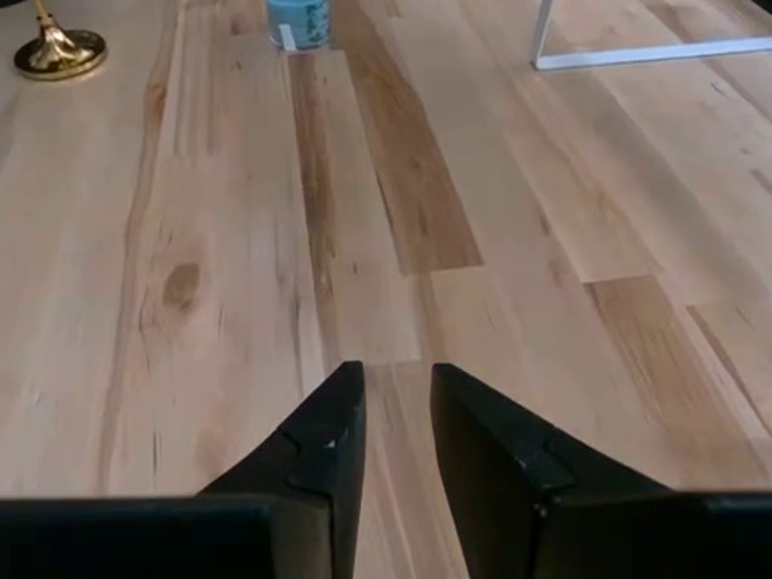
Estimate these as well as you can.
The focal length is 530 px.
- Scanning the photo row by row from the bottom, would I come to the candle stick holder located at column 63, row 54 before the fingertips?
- no
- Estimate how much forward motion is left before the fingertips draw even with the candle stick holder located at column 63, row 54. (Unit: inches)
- 13.3 inches
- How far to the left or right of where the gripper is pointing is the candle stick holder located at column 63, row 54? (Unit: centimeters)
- left: 23.4 centimeters
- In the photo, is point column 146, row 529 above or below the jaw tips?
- below
